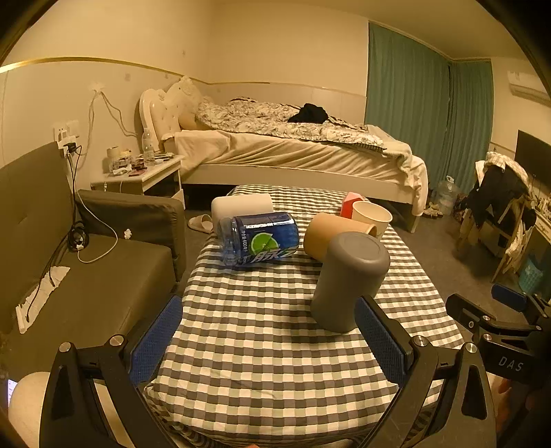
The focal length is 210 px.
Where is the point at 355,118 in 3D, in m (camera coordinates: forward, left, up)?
(2.361, -1.171, 1.576)

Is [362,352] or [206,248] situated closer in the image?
[362,352]

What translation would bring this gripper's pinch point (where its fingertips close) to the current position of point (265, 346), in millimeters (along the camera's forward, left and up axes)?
(72, 3, -82)

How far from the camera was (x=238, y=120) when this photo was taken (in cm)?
141.6

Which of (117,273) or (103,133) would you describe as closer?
(117,273)

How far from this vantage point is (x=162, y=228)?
673mm

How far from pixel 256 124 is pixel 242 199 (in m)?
1.255

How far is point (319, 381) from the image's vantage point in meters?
0.168

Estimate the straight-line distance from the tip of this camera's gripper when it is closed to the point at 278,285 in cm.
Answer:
15.7

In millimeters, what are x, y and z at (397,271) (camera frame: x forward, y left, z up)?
(312, -221, -61)

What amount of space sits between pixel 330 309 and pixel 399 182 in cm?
145.3

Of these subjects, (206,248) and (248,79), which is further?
(248,79)

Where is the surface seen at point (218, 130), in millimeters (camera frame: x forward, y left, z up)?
(1288, 336, 714)

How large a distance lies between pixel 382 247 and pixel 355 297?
5.7 centimetres

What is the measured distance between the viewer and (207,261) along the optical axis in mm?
313

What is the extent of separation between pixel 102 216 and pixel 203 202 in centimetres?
99.4

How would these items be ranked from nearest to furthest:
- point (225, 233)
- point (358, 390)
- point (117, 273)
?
1. point (358, 390)
2. point (225, 233)
3. point (117, 273)

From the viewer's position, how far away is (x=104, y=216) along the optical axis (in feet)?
2.189

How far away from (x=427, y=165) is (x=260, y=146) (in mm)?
2954

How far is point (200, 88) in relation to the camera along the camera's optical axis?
79.29 inches

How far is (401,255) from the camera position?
0.353 metres

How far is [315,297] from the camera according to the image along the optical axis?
229mm

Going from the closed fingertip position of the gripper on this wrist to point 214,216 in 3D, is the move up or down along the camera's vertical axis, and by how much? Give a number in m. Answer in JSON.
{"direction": "up", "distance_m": 0.067}

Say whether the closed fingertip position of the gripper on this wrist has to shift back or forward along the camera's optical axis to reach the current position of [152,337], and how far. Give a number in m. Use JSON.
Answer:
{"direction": "back", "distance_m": 0.059}

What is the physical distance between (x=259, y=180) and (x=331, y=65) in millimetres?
2174

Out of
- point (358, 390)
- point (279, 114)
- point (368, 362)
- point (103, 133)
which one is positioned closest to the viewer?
point (358, 390)

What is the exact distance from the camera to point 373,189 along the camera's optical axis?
1.308 meters
